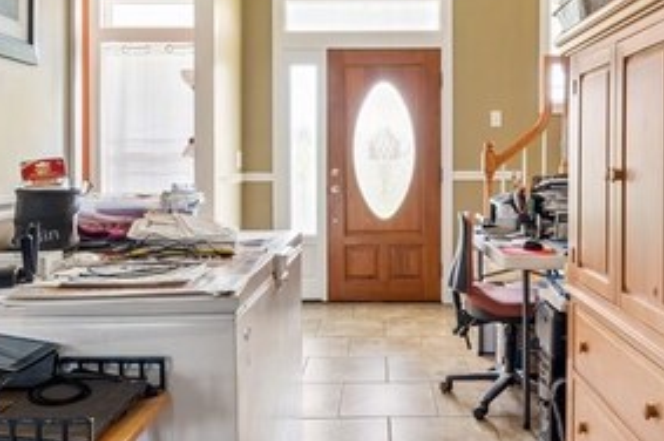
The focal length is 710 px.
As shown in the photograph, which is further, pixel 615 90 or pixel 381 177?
pixel 381 177

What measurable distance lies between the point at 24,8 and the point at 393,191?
3.83 metres

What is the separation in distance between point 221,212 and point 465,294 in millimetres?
2142

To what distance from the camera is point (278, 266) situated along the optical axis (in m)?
2.21

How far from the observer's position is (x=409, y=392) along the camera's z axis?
11.8 feet

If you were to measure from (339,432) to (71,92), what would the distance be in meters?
1.76

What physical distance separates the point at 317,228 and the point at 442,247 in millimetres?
1013

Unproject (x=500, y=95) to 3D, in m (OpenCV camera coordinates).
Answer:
(1.38, -1.02, 5.57)

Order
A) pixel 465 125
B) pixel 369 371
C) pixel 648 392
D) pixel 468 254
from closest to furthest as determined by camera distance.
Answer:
1. pixel 648 392
2. pixel 468 254
3. pixel 369 371
4. pixel 465 125

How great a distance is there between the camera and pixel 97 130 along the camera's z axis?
624 centimetres

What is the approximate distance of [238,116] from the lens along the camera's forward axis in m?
5.53

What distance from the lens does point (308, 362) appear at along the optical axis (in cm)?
415

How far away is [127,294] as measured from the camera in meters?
1.57

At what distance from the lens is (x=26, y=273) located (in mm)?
1760

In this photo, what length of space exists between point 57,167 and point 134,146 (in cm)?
445

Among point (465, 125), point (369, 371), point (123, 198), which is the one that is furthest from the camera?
point (465, 125)

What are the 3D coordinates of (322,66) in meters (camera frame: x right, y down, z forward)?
(-0.06, -1.24, 5.58)

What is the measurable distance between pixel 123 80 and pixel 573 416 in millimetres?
4957

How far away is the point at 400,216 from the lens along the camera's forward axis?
567 cm

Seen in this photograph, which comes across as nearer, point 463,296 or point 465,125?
point 463,296

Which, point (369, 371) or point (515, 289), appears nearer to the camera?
point (515, 289)

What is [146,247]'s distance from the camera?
212 cm

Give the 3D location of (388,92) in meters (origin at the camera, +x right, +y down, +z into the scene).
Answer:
(0.46, -1.04, 5.59)
